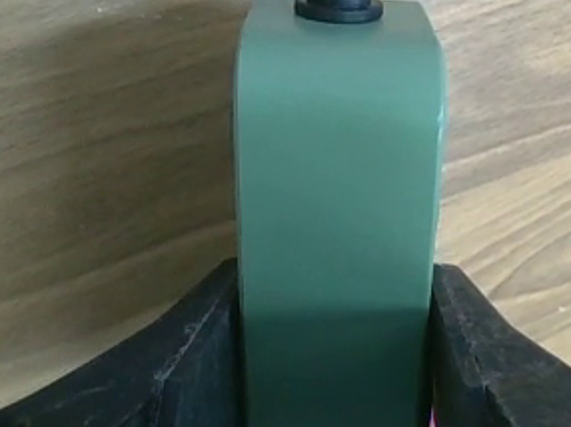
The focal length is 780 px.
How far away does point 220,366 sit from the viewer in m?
0.115

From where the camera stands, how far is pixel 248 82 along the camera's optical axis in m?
0.094

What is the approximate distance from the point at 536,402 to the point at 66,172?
3.87 inches

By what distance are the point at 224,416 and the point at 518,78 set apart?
119 millimetres

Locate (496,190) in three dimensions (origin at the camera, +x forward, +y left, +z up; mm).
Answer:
(203, -56, 6)

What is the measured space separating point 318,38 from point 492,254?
129 millimetres

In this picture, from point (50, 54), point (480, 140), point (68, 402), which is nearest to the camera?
point (68, 402)

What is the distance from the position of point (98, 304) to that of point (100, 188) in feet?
0.080

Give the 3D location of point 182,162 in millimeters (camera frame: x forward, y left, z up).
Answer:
(158, 20, 10)

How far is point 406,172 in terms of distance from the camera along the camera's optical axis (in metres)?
0.095

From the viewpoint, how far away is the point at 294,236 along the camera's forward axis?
0.099 m

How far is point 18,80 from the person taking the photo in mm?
138

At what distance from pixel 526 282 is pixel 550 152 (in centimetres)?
4.0

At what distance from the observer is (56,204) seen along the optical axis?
0.149 meters

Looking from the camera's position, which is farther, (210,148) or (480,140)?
(480,140)

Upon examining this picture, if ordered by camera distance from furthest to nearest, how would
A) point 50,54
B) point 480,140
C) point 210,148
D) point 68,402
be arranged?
point 480,140 → point 210,148 → point 50,54 → point 68,402

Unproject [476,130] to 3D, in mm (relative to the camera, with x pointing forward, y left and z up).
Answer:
(192, -48, 21)

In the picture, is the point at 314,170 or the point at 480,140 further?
the point at 480,140

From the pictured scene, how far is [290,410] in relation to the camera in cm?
11.5

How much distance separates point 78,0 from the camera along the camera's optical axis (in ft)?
0.451

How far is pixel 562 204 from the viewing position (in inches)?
8.58

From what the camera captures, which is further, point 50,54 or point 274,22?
point 50,54
